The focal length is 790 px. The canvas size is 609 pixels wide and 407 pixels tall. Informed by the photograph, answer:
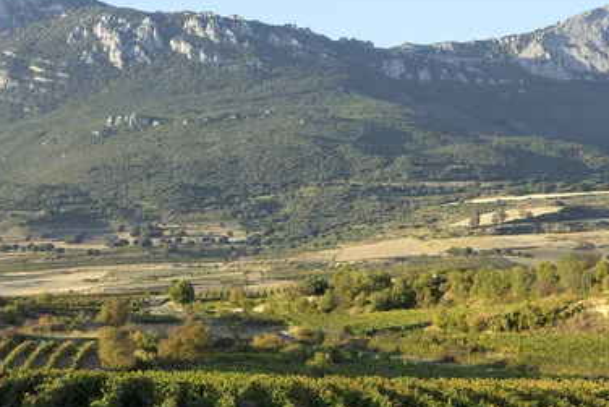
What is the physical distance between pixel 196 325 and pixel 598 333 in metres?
32.3

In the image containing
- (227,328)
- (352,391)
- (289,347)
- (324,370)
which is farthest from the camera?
(227,328)

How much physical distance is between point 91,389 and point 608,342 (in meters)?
41.5

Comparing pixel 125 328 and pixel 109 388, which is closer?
pixel 109 388

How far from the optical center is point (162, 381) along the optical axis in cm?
3362

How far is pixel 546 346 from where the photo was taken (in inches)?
2335

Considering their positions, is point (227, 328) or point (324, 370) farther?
point (227, 328)

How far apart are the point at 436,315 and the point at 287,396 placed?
163ft

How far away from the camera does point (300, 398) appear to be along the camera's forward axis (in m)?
29.3

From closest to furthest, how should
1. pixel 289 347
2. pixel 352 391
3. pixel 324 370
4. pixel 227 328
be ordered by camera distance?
1. pixel 352 391
2. pixel 324 370
3. pixel 289 347
4. pixel 227 328

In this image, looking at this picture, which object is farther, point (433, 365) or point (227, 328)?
point (227, 328)

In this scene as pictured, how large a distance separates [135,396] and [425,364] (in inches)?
1240

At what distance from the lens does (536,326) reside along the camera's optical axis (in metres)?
68.5

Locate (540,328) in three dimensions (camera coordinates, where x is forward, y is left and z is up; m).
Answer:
(68.12, -20.44, -10.83)

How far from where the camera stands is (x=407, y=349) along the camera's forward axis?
63.1 meters

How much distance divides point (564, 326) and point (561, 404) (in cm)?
4163

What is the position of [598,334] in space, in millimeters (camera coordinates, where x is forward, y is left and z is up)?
(62148, -23332, -10429)

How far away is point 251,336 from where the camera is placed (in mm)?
70571

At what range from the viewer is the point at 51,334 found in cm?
6863

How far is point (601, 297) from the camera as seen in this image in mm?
69456

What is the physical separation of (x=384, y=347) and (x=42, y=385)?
39.3 meters

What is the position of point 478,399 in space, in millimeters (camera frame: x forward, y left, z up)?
(28741, -6336, -7129)

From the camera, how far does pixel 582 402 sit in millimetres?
29023
